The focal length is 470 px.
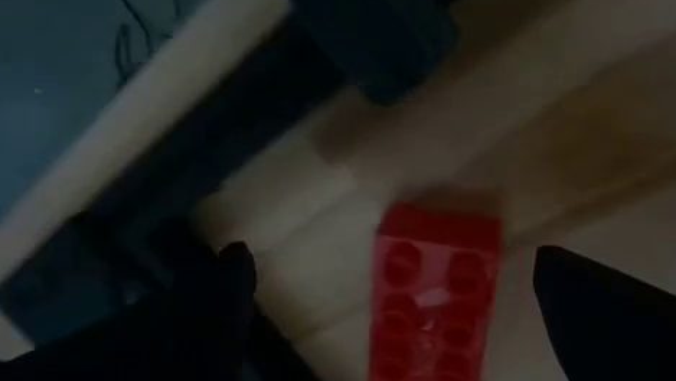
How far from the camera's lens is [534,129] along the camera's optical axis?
11.1 centimetres

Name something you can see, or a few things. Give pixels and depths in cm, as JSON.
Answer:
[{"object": "long red brick", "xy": [430, 321], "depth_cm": 12.0}]

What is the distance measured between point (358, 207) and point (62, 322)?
0.347 ft

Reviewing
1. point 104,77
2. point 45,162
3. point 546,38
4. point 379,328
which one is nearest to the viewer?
point 546,38

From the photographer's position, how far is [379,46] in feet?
0.290

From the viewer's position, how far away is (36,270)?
151mm

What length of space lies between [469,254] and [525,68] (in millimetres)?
46

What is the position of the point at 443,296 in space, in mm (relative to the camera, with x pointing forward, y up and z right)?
(116, -27, 27)

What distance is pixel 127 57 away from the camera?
142 mm

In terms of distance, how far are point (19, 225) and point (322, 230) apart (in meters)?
0.125

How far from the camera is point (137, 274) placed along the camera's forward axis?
14.2 cm

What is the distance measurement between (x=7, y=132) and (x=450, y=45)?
0.162 m

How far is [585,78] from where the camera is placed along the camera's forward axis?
10.3cm

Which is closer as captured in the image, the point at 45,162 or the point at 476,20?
the point at 476,20

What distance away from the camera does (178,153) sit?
0.397ft

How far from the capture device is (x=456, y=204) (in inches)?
4.90

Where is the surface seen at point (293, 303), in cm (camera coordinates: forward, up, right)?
(15.6, -3.8, -1.5)

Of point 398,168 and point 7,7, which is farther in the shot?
point 7,7
